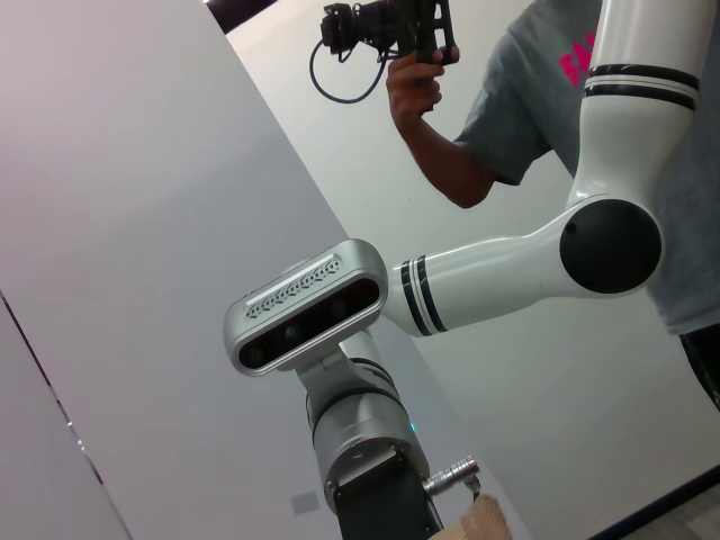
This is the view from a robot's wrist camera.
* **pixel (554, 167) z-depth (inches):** 91.5
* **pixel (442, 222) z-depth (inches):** 91.9
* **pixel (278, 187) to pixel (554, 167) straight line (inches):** 65.8
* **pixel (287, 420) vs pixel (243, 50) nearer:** pixel (287, 420)
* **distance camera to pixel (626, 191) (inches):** 21.0
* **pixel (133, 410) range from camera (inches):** 34.0
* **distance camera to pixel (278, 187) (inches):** 34.0
